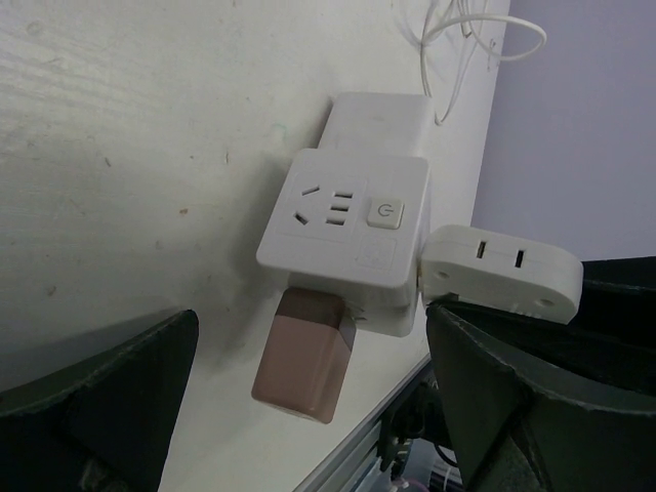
If the arm was aimed at the flat white plug at (502,269) but stopped at the brown plug at (304,359), on which side of its target did it miss, left or right?
Answer:
left
If objects in the photo were listed from top to bottom, which of the flat white plug at (502,269) or the brown plug at (304,359) would come later?
Answer:
the brown plug
If a vertical line is drawn on the image halfway between the flat white plug at (502,269) and the socket, is the flat white plug at (502,269) to its right or left?
Answer:
right
Rejecting the object shown higher in the frame, which of the brown plug at (304,359) or the socket would be chosen?
Answer:
the brown plug
